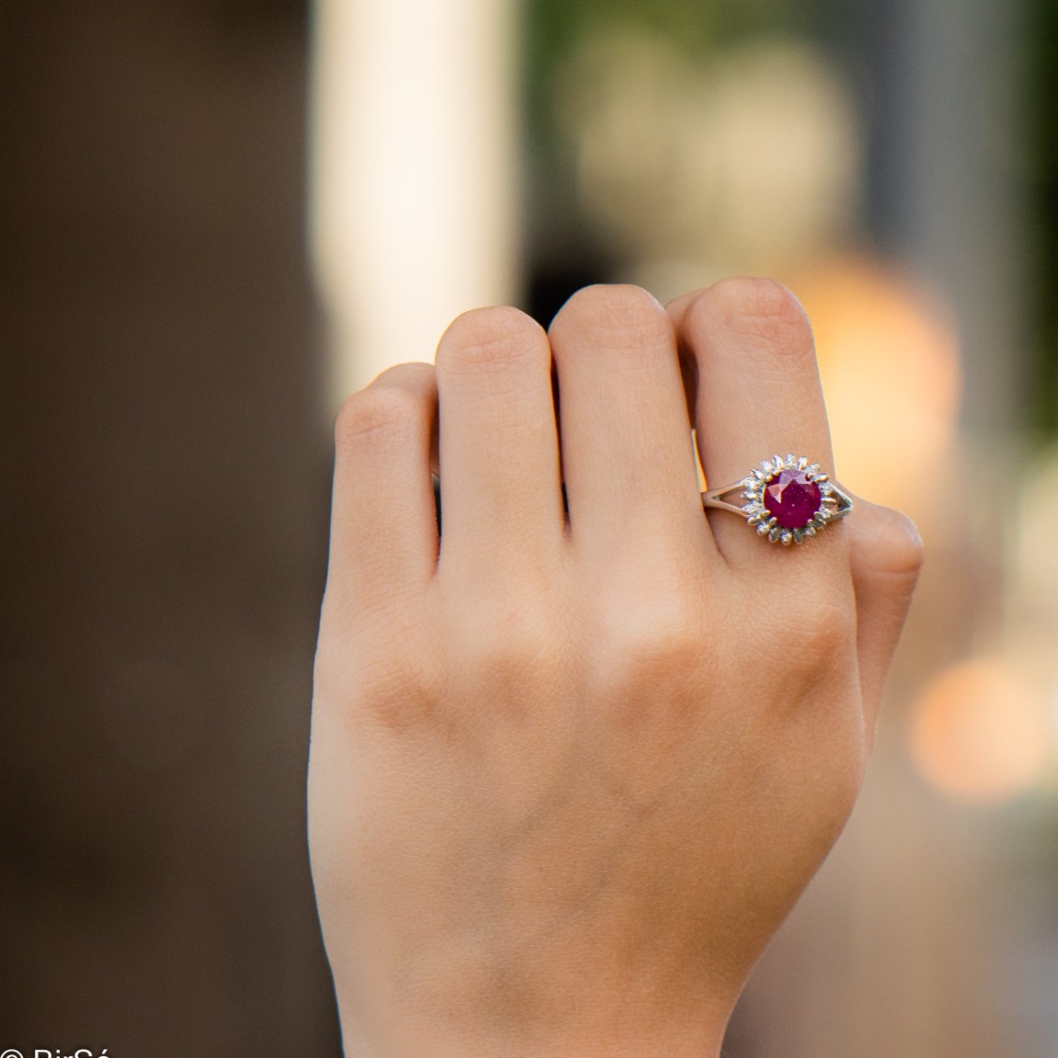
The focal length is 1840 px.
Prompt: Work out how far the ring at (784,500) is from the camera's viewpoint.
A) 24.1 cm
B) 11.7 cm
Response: A

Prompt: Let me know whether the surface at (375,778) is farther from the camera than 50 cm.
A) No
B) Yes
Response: A

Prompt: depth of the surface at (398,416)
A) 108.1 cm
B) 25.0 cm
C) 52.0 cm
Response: B

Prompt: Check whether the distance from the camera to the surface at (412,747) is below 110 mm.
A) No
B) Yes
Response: A

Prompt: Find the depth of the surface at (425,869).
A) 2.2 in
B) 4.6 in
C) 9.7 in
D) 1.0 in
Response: C

